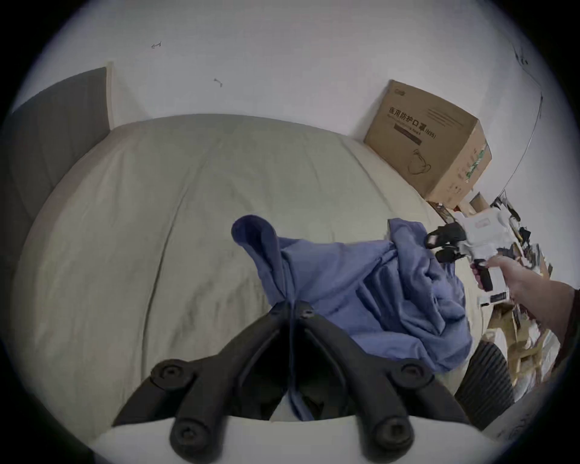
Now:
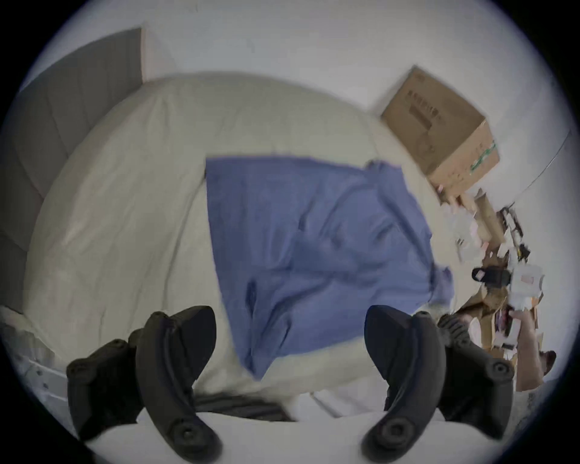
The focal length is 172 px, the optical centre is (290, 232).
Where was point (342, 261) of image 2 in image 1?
hidden
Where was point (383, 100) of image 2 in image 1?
[364, 122]
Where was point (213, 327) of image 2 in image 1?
on the gripper
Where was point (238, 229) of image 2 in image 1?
hidden
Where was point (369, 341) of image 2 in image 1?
on the gripper
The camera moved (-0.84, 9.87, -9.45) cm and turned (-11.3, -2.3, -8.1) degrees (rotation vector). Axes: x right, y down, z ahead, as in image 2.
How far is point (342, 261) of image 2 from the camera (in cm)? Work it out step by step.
In image 1: hidden, so can't triangulate
Depth ≈ 28.6 cm
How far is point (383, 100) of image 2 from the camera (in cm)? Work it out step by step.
In image 1: (364, 122)
Lens distortion: too large to triangulate
Depth ≈ 81.7 cm
